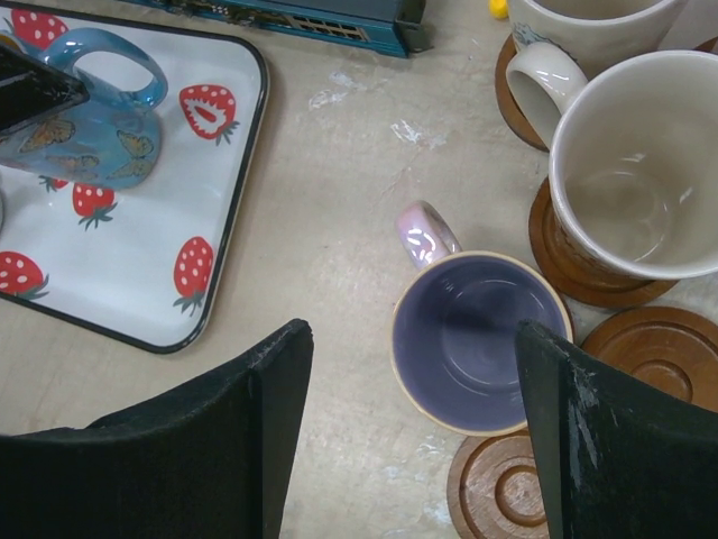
What is the remaining forward travel for the fingers to reach the coaster at pixel (x=659, y=343)? In inches, please. 3
the cream mug at pixel (x=675, y=157) less than 5 in from the end effector fingertips
Answer yes or no. No
Distance, please: fingertips to the white strawberry tray at pixel (x=103, y=257). In inches, please. 15
